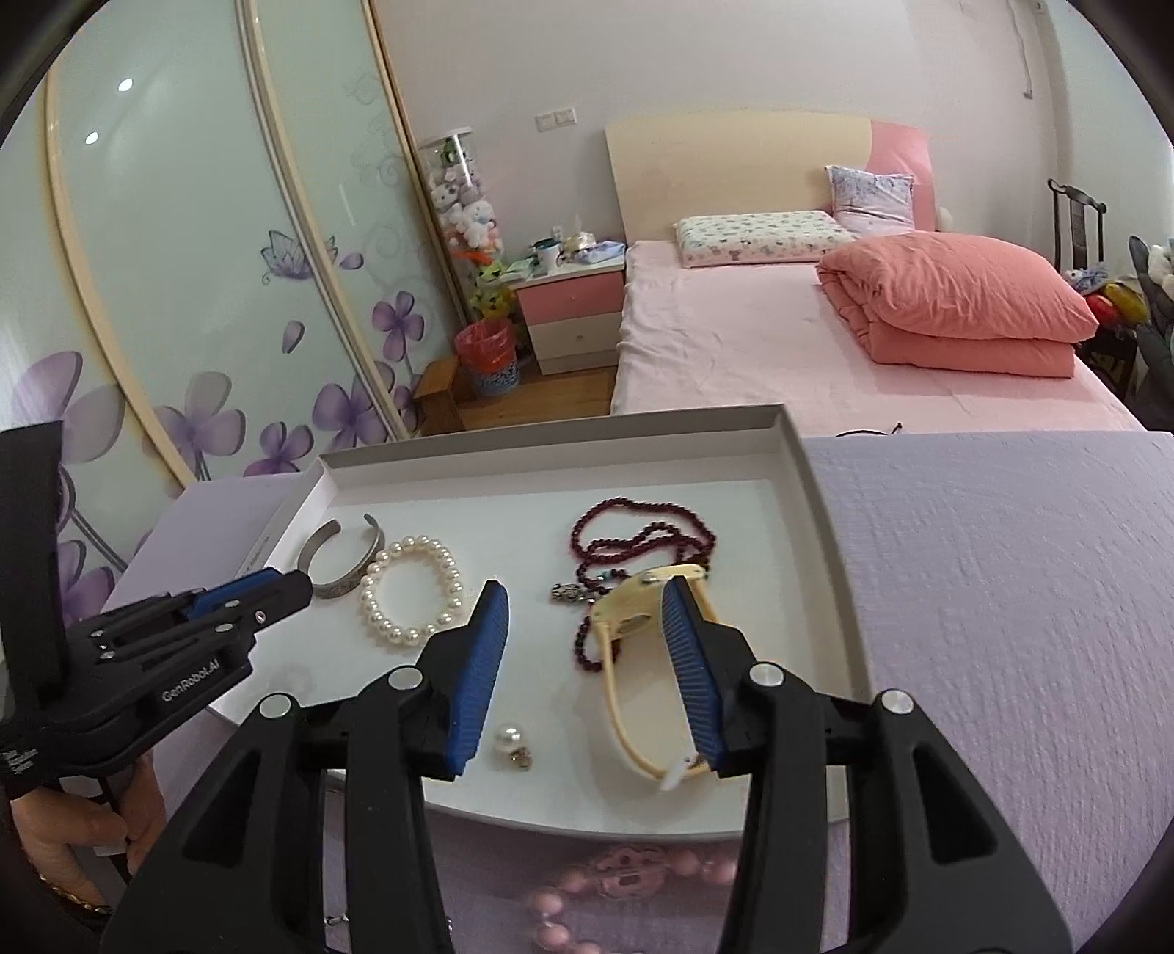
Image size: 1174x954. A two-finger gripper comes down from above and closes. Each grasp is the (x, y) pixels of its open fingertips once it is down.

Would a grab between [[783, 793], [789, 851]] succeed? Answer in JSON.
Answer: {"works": false, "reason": "misses"}

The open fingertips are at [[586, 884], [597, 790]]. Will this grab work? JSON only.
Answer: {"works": true}

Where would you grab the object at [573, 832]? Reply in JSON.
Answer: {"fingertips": [[587, 870], [596, 804]]}

